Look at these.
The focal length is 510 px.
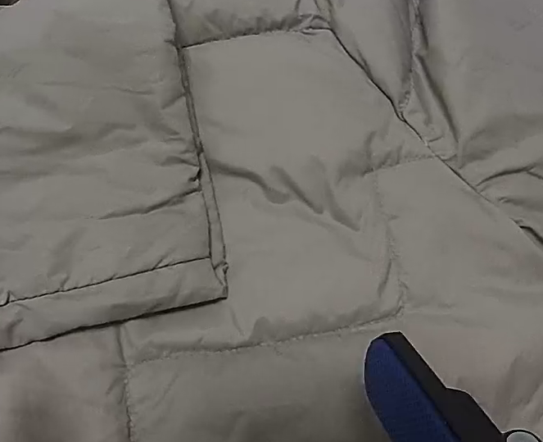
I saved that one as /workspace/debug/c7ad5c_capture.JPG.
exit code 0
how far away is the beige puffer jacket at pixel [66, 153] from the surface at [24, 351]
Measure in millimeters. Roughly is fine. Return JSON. {"answer_mm": 75}
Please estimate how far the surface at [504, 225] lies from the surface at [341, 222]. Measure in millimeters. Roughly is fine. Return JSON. {"answer_mm": 68}
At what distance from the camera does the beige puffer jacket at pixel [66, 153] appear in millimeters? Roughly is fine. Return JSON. {"answer_mm": 177}
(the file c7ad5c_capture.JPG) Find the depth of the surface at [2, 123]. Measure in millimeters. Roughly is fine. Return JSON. {"answer_mm": 170}
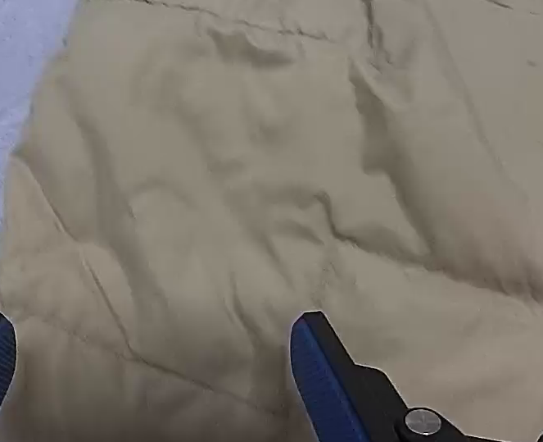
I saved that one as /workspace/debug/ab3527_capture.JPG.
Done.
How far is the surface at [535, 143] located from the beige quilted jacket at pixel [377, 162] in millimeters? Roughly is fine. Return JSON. {"answer_mm": 61}
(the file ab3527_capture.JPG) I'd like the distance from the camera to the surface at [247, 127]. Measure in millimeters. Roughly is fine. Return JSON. {"answer_mm": 157}
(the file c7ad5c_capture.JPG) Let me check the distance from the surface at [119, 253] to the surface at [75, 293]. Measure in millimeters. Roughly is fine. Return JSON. {"answer_mm": 21}
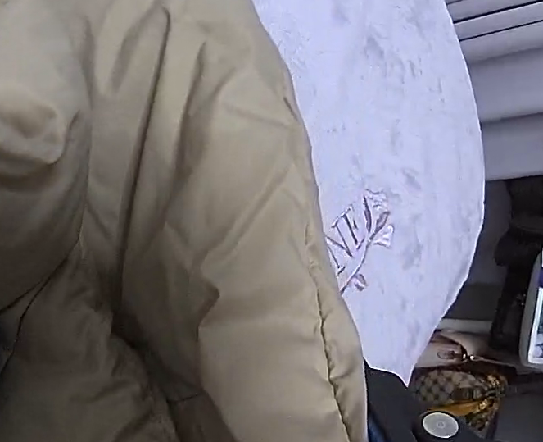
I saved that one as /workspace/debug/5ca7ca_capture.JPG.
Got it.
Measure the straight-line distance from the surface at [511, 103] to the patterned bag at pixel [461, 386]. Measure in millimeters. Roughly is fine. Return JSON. {"answer_mm": 507}
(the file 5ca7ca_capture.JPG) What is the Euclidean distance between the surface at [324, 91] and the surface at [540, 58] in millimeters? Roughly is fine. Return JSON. {"answer_mm": 670}
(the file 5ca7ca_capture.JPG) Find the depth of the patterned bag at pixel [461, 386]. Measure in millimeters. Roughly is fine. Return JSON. {"answer_mm": 834}
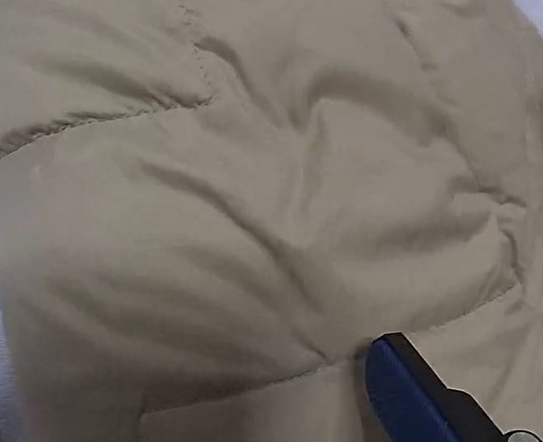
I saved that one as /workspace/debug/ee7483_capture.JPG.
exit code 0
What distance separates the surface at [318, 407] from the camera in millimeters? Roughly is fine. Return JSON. {"answer_mm": 120}
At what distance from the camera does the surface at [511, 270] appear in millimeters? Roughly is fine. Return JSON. {"answer_mm": 166}
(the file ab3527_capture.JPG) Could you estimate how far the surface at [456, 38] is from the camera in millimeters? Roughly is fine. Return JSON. {"answer_mm": 165}
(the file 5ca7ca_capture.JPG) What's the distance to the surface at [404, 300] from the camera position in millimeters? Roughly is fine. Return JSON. {"answer_mm": 409}
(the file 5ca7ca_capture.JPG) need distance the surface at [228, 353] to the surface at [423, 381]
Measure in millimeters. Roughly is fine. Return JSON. {"answer_mm": 877}
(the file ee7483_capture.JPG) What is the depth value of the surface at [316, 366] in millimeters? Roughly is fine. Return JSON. {"answer_mm": 122}
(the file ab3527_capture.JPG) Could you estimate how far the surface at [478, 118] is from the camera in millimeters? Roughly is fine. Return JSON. {"answer_mm": 155}
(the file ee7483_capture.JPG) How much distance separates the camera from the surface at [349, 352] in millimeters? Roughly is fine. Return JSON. {"answer_mm": 125}
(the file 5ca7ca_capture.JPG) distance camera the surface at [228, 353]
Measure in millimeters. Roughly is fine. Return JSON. {"answer_mm": 91}
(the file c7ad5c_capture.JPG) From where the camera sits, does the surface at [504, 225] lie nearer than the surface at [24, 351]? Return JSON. {"answer": false}
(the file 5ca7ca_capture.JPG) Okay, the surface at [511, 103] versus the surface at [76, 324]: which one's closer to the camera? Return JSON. {"answer": "surface at [76, 324]"}
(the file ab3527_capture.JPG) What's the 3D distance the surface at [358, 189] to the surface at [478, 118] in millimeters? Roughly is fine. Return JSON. {"answer_mm": 48}
